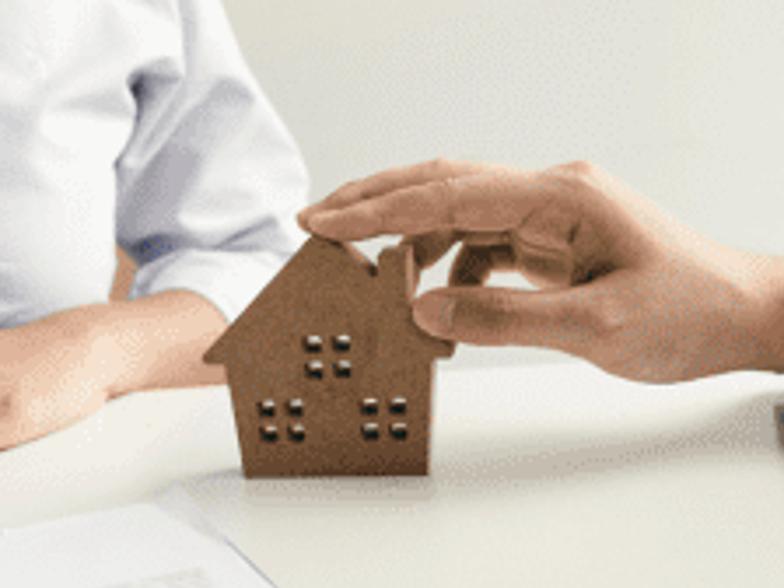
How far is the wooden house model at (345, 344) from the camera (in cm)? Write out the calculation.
Opposite edges: (207, 354), (451, 354)
True size ≈ 14.2 cm
Size in the image = 451 - 207 = 244 px
Focal length ≈ 1070 px
Depth = focal length · true size / size in the image = 1070 · 14.2 / 244 = 62.3 cm
